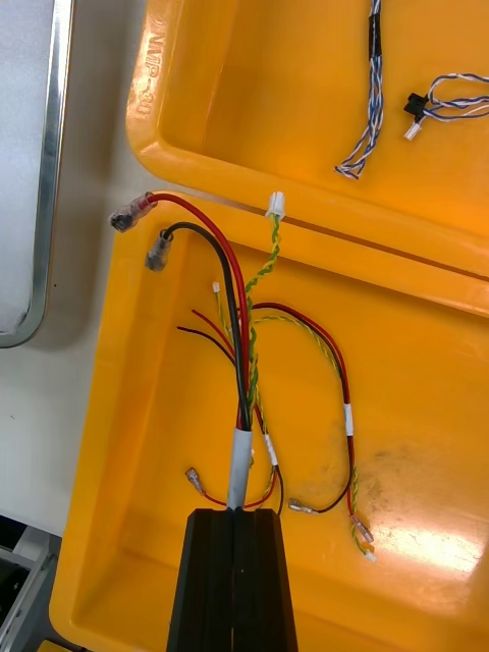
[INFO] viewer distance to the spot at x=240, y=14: 0.216 m.
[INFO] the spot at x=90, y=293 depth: 0.275 m.
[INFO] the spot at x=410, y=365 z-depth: 0.252 m.
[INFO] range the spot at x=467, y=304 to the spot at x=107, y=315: 0.169 m.
